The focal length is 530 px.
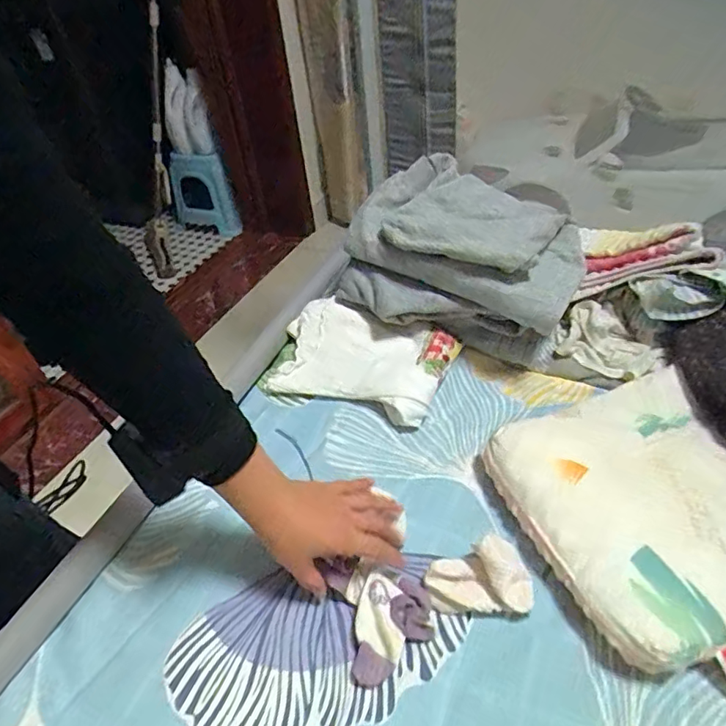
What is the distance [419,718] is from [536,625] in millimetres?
127

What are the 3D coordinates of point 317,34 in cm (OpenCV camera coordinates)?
(-14.8, -106.2, 171.6)

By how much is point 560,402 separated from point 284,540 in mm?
393

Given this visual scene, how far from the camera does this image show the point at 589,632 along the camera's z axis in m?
0.46

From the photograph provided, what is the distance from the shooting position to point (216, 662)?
461mm

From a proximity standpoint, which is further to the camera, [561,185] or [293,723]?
[561,185]

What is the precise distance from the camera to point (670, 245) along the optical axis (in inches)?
26.94

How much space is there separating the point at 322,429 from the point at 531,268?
0.31 meters

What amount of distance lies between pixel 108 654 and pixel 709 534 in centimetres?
55.4

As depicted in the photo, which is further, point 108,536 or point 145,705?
point 108,536

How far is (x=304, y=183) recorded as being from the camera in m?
1.96

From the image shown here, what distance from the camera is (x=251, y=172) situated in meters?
1.97

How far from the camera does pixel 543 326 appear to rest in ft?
2.06

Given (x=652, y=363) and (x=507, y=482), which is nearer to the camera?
(x=507, y=482)

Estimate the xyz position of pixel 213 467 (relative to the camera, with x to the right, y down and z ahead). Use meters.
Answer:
(-0.115, 0.080, 0.407)

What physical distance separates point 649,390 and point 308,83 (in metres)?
1.64

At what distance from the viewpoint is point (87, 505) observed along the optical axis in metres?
0.71

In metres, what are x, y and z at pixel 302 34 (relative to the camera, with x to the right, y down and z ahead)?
(-0.199, -1.082, 1.748)

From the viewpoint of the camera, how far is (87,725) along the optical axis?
43.5cm

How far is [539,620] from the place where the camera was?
1.548ft

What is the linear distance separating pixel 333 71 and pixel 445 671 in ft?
5.92

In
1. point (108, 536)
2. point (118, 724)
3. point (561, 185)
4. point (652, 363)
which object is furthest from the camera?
point (561, 185)

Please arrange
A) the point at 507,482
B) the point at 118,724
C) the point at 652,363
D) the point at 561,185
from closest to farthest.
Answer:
1. the point at 118,724
2. the point at 507,482
3. the point at 652,363
4. the point at 561,185
